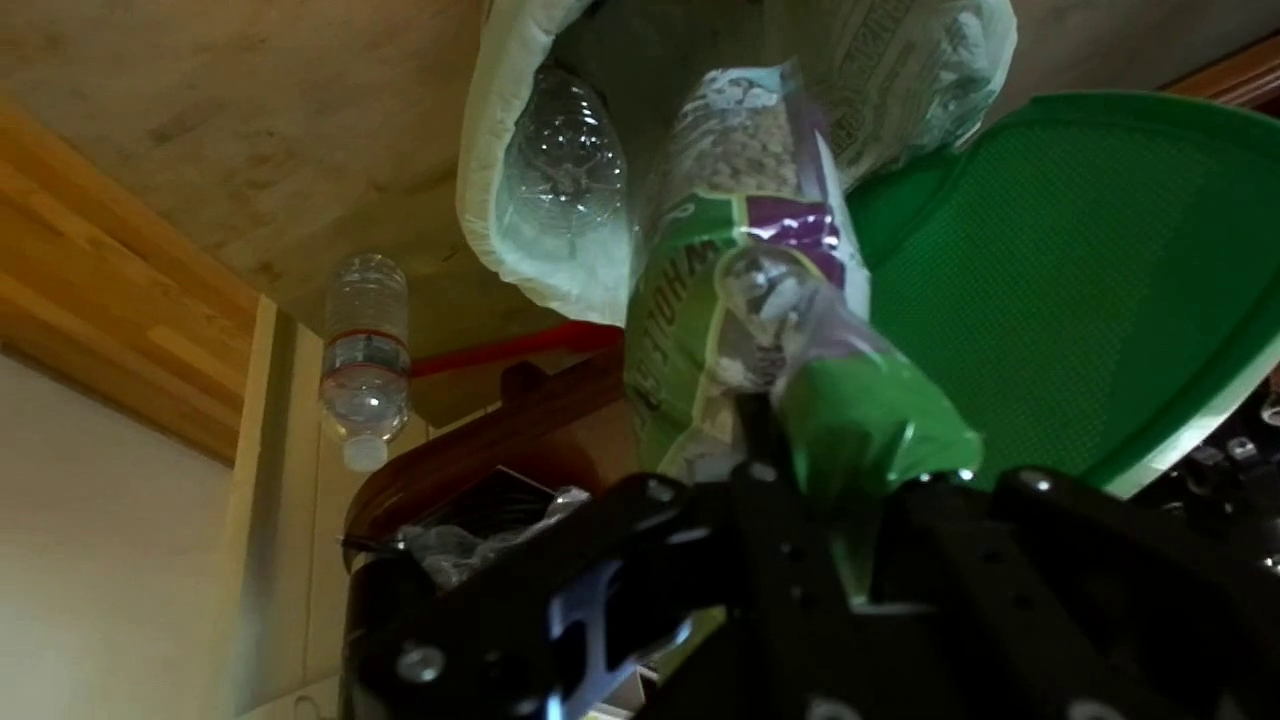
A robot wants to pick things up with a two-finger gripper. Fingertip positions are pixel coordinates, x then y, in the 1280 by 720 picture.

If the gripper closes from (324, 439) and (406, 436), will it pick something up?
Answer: Yes

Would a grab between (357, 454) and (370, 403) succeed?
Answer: Yes

